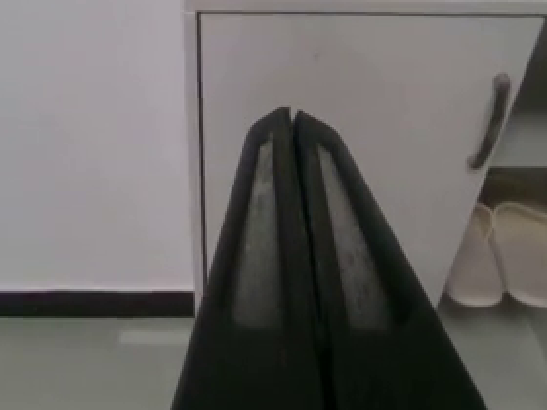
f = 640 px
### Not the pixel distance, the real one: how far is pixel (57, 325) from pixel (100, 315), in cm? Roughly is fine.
8 centimetres

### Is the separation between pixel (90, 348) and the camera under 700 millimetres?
No.

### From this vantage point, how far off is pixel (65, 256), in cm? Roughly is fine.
Looks like 109 centimetres.

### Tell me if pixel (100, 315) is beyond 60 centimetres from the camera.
Yes.

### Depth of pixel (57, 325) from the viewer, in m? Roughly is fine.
1.18 metres or so.

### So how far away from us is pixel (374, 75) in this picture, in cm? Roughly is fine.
I'd say 50 centimetres.

